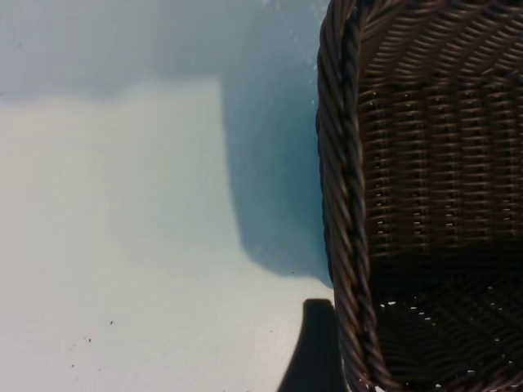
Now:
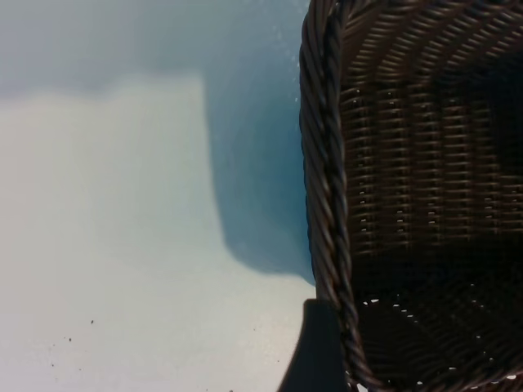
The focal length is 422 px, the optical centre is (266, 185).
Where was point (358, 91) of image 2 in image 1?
[375, 93]
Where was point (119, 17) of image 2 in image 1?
[139, 23]
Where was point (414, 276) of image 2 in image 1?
[431, 279]
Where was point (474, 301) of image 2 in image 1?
[492, 304]
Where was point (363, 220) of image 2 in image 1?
[379, 223]
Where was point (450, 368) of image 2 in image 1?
[469, 371]
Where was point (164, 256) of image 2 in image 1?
[182, 257]
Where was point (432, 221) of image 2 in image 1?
[450, 223]
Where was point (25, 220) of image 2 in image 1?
[48, 221]
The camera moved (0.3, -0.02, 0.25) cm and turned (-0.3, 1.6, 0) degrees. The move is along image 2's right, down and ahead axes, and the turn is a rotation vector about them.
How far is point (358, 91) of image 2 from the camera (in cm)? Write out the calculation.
Match in image 1: (375, 93)
Lens distortion: small
Without the rotation = (375, 93) rotated by (0.3, -1.6, 0) degrees = (363, 91)
Shift in x = 363 - 358 = 5 px, too small to triangulate
Depth by eye ~ 27.9 cm
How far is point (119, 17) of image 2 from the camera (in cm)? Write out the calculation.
Match in image 1: (139, 23)
Lens distortion: small
Without the rotation = (139, 23) rotated by (0.3, -1.6, 0) degrees = (126, 19)
Shift in x = 126 - 119 = 7 px, too small to triangulate
Depth by eye ~ 25.5 cm
